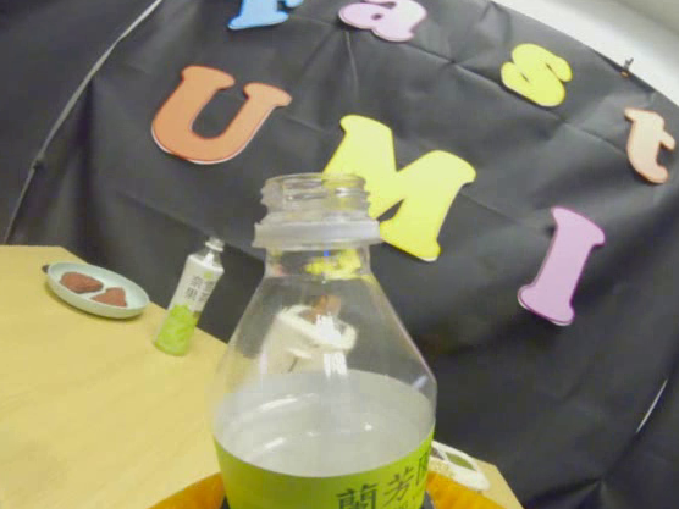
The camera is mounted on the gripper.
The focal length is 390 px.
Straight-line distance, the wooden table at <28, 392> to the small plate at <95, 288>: 0.407 meters.
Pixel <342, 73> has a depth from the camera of 0.892 meters.
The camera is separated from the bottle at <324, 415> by 0.083 meters.
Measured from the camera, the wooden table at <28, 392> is 0.295 meters away.
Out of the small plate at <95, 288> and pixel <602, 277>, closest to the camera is the small plate at <95, 288>.
